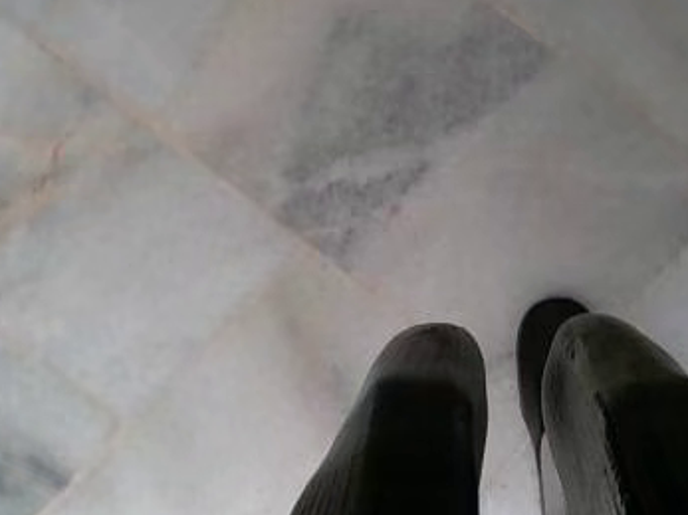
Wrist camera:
**Question:** If I'm looking through this camera, how far away is the spot at pixel 161,205?
A. 28.9 inches
B. 50.4 inches
**Answer:** A. 28.9 inches

**Question:** How far away does the spot at pixel 86,345 sit from the point where this was shot?
A. 29.6 inches
B. 54.7 inches
C. 187.6 inches
D. 101.3 inches
**Answer:** A. 29.6 inches

**Question:** Depth to the spot at pixel 476,177, please.
A. 46.0 inches
B. 26.0 inches
**Answer:** B. 26.0 inches

**Question:** the camera and the spot at pixel 512,327 less than 10 inches apart?
A. No
B. Yes
**Answer:** A. No

**Question:** how far between the spot at pixel 86,345 and the spot at pixel 248,149
A. 9.1 inches
B. 19.5 inches
**Answer:** A. 9.1 inches

**Question:** How far apart are the spot at pixel 573,125 and the spot at pixel 161,205 in real space, point to point?
A. 14.4 inches
B. 8.1 inches
**Answer:** A. 14.4 inches

